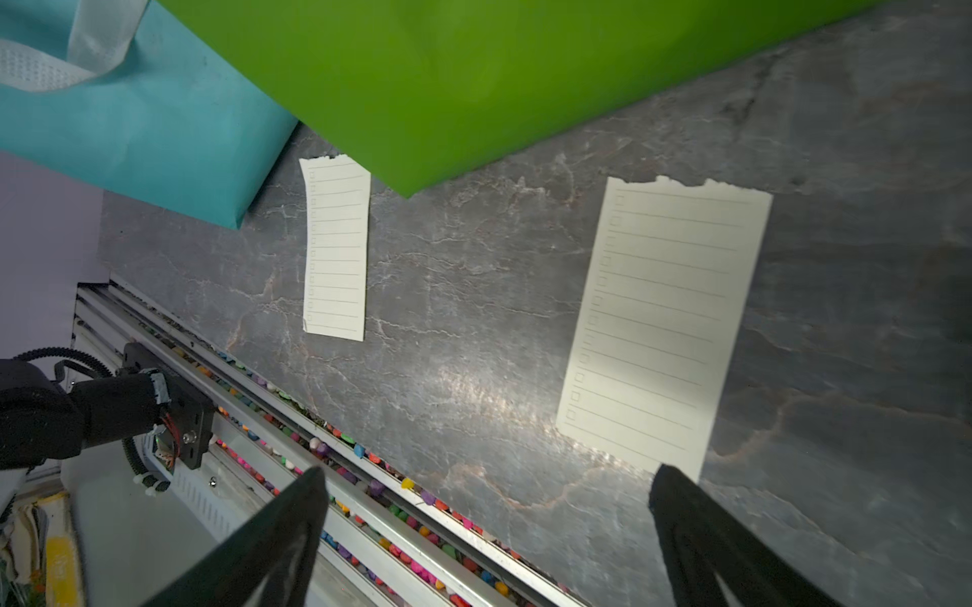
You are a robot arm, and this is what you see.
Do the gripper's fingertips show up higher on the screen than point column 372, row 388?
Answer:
no
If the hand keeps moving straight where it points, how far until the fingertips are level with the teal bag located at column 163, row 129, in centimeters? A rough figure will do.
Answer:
20 cm
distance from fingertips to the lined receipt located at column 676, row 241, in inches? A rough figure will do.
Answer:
5 in
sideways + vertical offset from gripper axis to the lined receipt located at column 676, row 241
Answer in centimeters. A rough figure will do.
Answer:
right 9 cm, up 4 cm
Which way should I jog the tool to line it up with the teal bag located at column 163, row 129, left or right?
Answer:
left
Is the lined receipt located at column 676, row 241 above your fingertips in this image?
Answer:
yes
